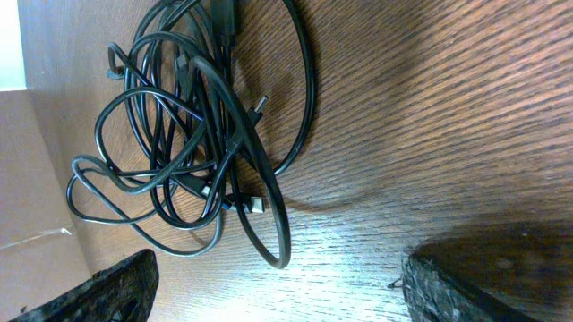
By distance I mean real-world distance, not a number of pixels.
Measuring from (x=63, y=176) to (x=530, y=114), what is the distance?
2.832 feet

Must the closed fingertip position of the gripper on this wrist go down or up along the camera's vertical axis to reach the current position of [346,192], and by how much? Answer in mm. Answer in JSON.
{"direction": "up", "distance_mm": 23}

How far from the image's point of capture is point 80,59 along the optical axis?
33.6cm

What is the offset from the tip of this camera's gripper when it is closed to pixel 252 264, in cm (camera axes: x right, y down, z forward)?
(-1.8, 2.6, 7.5)

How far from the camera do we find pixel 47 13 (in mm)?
404

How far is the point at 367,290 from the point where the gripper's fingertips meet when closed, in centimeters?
4.1

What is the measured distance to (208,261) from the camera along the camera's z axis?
213 millimetres

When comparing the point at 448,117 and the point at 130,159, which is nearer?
the point at 448,117

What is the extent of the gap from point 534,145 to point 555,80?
1.5 centimetres

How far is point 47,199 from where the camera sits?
77.2cm

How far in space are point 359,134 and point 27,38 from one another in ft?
2.552

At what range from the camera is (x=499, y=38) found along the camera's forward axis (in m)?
0.068

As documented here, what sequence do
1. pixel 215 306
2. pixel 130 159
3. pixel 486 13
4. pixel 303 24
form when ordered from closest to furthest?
pixel 486 13 < pixel 303 24 < pixel 215 306 < pixel 130 159

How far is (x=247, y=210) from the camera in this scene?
15.7 centimetres

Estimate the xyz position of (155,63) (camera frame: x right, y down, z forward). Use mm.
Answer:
(-80, -60, 179)

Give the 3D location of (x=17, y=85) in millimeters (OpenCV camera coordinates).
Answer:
(-731, -205, 789)

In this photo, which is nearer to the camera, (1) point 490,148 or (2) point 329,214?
(1) point 490,148

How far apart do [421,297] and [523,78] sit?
6.3 centimetres

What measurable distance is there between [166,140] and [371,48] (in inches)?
5.51

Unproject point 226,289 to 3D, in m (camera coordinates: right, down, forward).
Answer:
(-0.040, 0.090, 0.202)

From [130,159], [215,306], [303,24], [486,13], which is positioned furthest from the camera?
[130,159]

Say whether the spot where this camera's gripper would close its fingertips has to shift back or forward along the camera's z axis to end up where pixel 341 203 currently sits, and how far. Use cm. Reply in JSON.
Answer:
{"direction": "forward", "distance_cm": 1.7}

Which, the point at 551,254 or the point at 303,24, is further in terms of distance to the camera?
the point at 303,24

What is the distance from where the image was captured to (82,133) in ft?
1.377

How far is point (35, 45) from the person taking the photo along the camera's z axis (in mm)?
535

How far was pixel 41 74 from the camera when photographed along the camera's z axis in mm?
562

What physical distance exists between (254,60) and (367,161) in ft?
0.220
